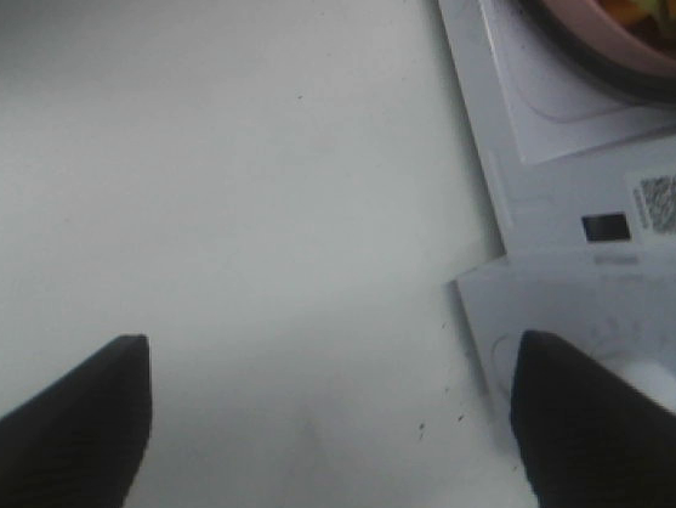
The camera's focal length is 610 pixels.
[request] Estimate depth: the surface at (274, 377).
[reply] Roughly 28.2 centimeters.
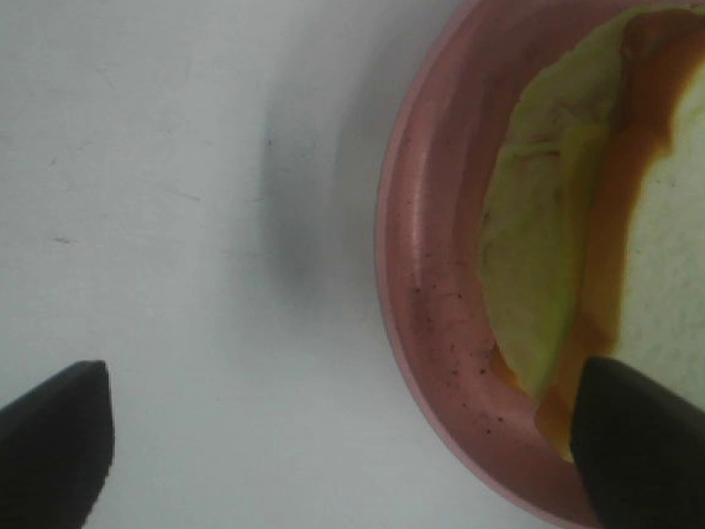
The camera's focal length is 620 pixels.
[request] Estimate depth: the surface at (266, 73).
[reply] Roughly 19.9 centimeters.
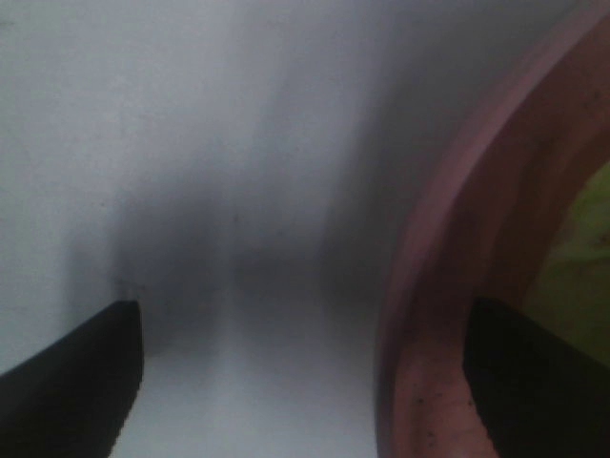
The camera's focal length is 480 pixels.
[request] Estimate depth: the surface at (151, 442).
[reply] Roughly 13.6 centimeters.
